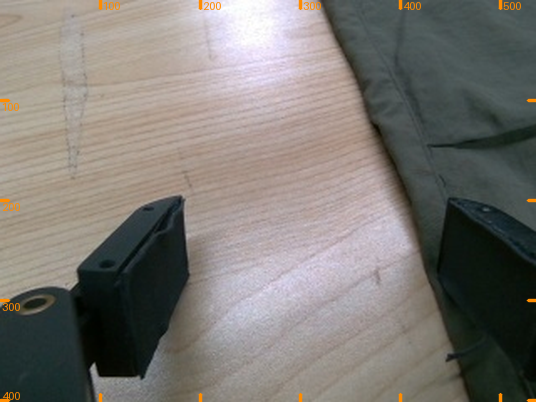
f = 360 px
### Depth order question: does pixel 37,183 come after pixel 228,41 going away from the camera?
No.

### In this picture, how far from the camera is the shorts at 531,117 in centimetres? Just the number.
12.7

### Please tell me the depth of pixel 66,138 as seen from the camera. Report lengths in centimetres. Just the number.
13.2

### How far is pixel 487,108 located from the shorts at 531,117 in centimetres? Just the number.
1.5

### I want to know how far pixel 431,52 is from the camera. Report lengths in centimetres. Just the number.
14.7

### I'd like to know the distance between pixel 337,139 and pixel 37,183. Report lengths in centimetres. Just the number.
10.3

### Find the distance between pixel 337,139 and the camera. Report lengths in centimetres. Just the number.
12.9

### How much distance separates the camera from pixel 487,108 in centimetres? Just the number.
13.2

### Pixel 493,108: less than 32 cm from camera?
Yes.

